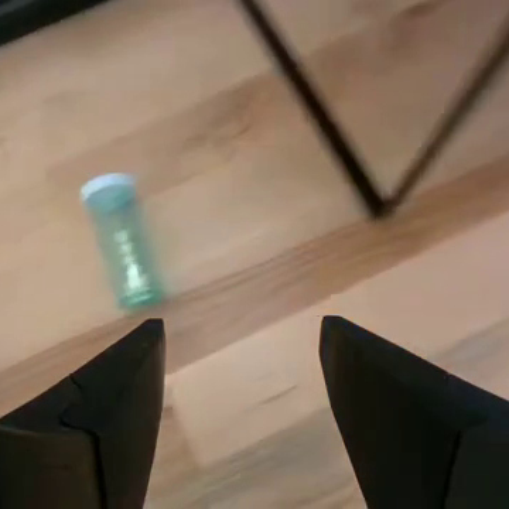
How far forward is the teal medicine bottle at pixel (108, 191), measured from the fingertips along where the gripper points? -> roughly 5.7 inches
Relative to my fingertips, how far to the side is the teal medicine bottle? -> left: 2.3 inches
